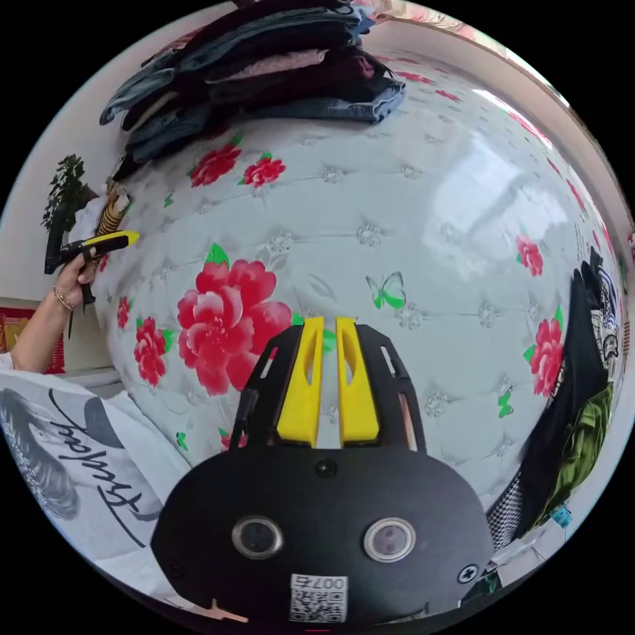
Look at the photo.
The distance from the camera to pixel (165,317) is twenty-nine centimetres.
From where the picture was taken, pixel (197,402) is about twenty-seven centimetres away.
The camera sees pixel (337,247) at a depth of twenty-four centimetres.
In camera coordinates, pixel (328,294) has a depth of twenty-four centimetres.
The distance between the camera and pixel (423,182) comes out to twenty-three centimetres.
